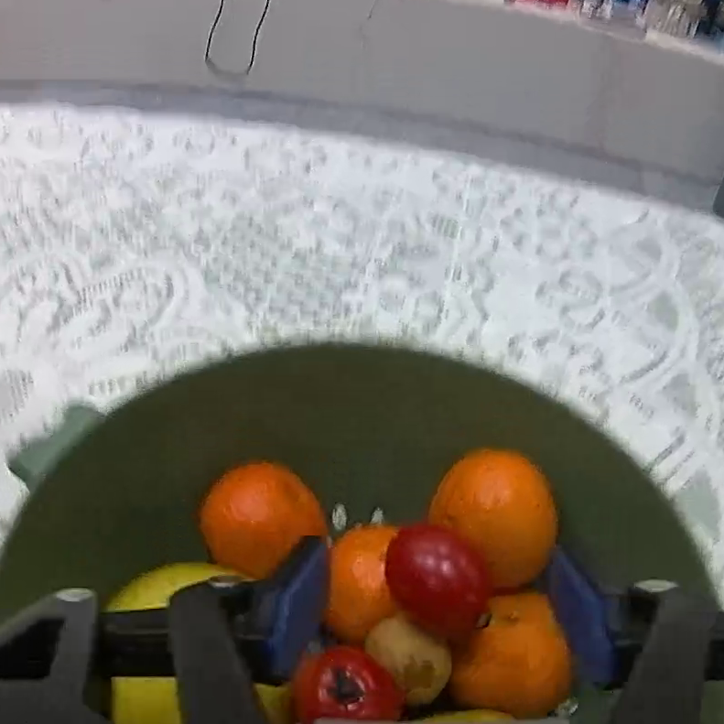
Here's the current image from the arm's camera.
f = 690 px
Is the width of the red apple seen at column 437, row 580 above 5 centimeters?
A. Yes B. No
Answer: B
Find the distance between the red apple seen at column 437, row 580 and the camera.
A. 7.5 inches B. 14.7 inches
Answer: A
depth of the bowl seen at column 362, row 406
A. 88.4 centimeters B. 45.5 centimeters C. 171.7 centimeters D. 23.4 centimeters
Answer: D
